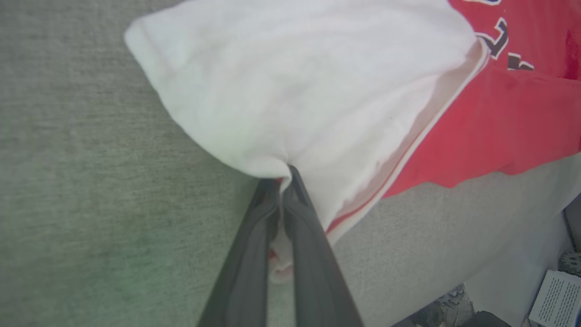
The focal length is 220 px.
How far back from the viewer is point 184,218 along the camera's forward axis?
0.092 meters

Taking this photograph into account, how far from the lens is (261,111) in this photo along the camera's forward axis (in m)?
0.096

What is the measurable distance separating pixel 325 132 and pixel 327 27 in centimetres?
4.9

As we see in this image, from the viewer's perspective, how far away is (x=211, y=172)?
9.5 cm

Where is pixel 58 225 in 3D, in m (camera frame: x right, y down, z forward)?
(-0.082, 0.025, 0.075)

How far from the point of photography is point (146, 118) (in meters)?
0.084

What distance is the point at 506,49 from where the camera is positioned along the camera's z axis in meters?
0.166

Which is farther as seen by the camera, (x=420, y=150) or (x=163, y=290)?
(x=420, y=150)

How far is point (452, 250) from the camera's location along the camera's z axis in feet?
0.597

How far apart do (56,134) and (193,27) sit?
0.062 metres

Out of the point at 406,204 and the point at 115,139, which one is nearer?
the point at 115,139

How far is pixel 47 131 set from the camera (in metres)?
0.073

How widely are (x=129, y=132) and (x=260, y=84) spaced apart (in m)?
0.054

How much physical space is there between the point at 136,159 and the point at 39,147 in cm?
3.0

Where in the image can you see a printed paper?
(555,294)

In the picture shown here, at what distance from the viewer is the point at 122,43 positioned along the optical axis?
0.263 feet

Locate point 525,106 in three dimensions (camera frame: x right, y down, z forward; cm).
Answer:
(21.2, -4.3, 19.0)

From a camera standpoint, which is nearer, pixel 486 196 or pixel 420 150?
pixel 420 150
